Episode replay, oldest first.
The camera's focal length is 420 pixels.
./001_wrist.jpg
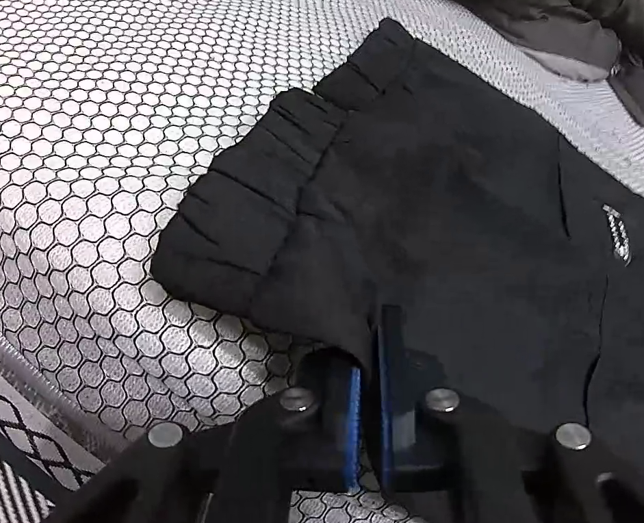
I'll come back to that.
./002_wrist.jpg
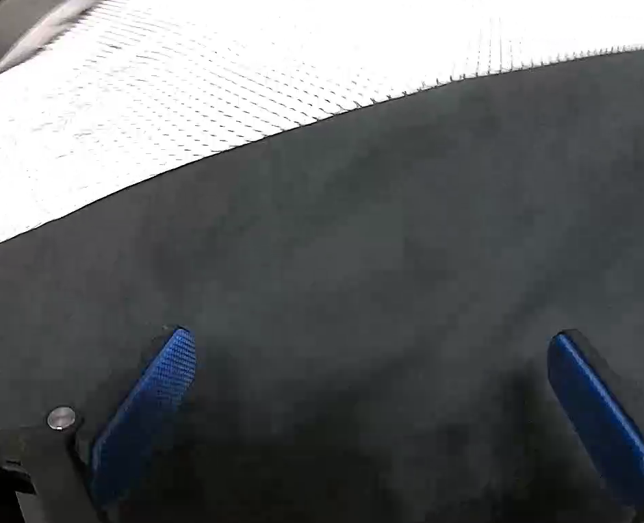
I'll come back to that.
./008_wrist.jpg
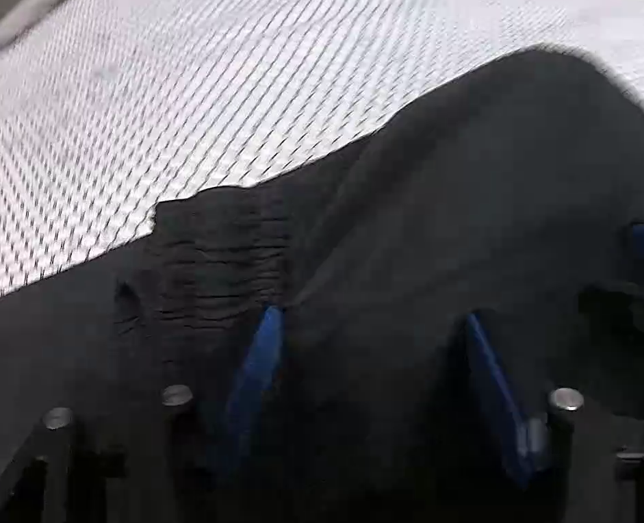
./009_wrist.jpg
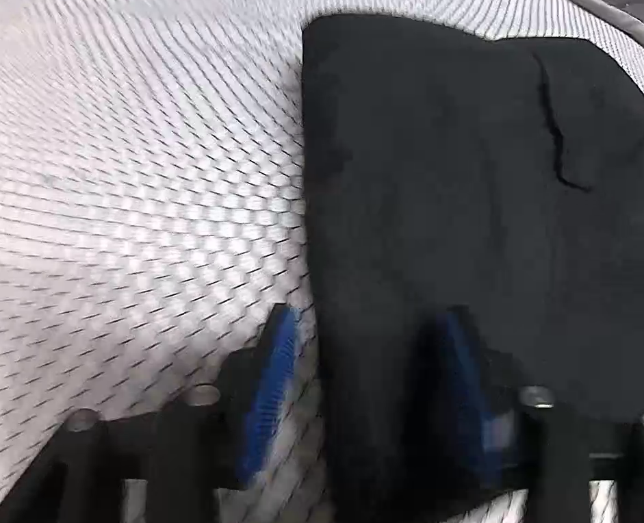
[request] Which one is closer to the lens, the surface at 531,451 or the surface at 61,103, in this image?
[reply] The surface at 531,451
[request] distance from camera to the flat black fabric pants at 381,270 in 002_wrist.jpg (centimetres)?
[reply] 17.9 centimetres
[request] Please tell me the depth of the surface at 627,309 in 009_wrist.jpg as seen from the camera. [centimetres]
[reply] 19.3 centimetres
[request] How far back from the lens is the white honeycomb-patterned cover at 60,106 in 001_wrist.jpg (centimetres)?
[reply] 16.8 centimetres
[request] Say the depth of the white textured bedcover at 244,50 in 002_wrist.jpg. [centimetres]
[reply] 32.1 centimetres
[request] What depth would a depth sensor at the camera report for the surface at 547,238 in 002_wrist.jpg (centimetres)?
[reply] 17.5 centimetres
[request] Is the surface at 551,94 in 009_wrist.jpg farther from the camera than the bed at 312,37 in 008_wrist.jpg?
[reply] No
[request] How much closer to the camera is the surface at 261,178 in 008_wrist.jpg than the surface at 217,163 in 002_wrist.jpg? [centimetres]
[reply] 3.5 centimetres
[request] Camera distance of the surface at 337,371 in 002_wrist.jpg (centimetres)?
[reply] 15.5 centimetres
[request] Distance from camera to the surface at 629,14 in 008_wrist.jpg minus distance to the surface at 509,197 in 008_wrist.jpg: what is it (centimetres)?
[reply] 15.9 centimetres
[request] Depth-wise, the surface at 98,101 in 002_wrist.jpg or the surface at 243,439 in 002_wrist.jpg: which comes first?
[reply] The surface at 243,439 in 002_wrist.jpg
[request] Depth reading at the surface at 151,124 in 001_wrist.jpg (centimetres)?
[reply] 18.6 centimetres
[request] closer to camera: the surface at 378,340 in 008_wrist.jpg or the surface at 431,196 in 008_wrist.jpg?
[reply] The surface at 378,340 in 008_wrist.jpg
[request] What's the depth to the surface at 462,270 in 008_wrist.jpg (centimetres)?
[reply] 15.2 centimetres
